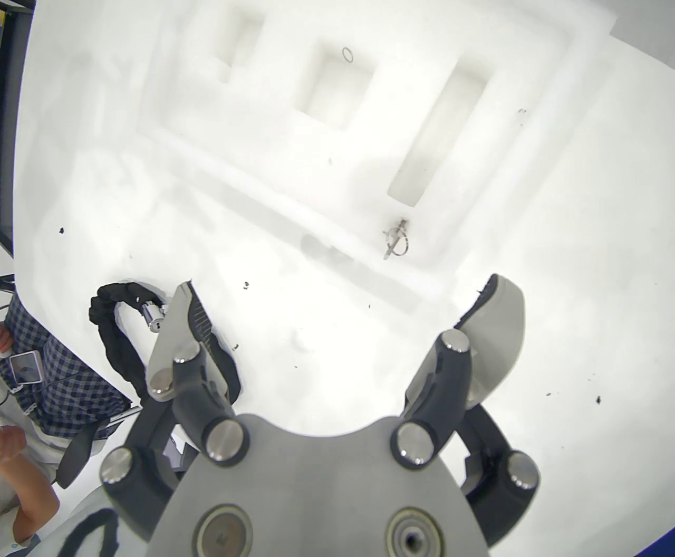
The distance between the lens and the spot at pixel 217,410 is 0.067 m.
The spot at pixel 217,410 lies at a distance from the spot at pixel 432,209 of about 0.177 m.
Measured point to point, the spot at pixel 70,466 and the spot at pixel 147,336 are 0.519 m apart.
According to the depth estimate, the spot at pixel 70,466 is 0.502 m from the camera.
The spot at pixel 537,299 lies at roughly 0.203 m from the camera.
